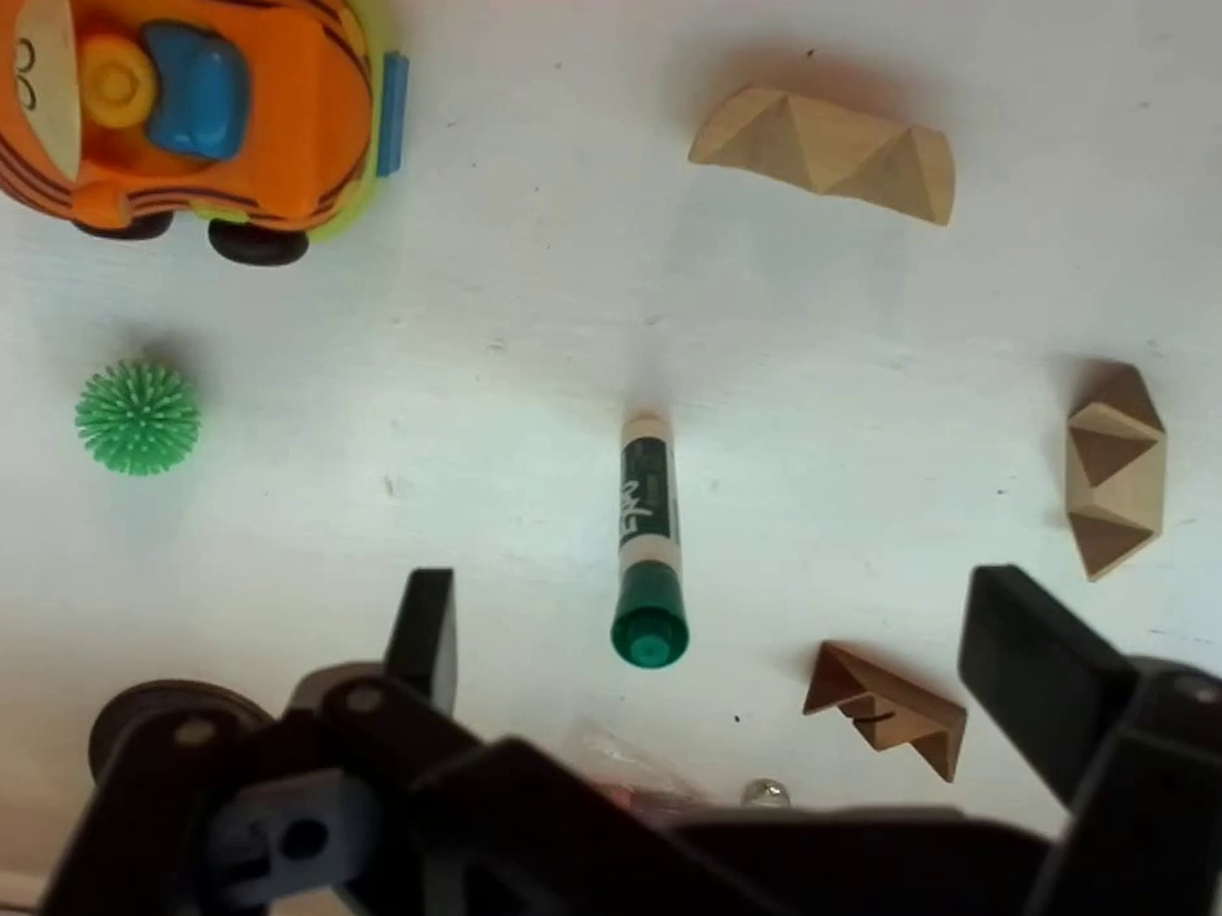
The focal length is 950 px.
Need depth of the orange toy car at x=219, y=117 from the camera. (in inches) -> approx. 9.3 inches
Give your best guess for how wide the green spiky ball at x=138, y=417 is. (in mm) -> approx. 40 millimeters
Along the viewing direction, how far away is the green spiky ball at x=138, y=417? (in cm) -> approx. 30.1 centimeters
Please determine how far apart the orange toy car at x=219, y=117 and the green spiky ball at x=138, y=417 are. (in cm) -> approx. 10.6 centimeters
